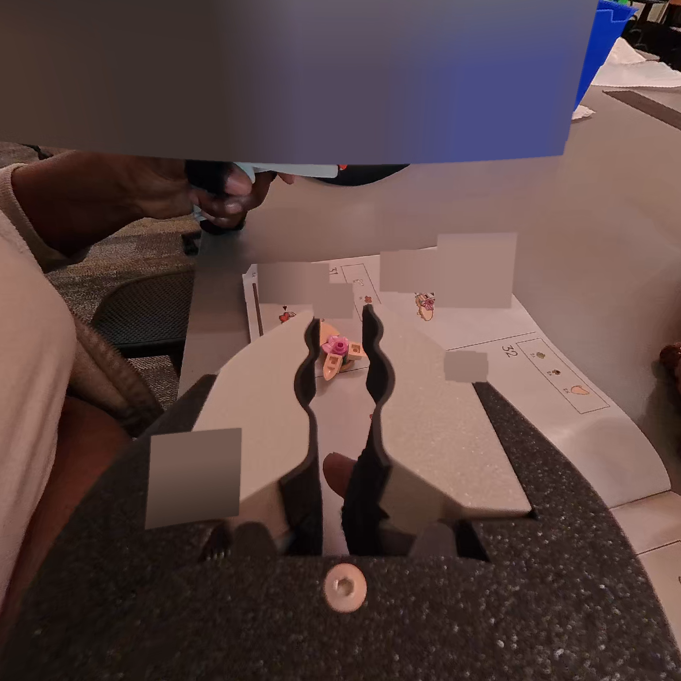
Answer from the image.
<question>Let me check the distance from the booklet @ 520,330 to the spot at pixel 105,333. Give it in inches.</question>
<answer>12.5 inches</answer>
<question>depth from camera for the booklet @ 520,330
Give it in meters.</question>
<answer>0.221 meters</answer>
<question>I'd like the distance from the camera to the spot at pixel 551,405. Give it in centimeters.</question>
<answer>18.4 centimeters</answer>
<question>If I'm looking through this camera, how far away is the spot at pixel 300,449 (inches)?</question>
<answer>2.9 inches</answer>
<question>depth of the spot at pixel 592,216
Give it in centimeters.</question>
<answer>30.6 centimeters</answer>
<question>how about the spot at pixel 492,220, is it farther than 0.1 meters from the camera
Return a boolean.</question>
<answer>True</answer>
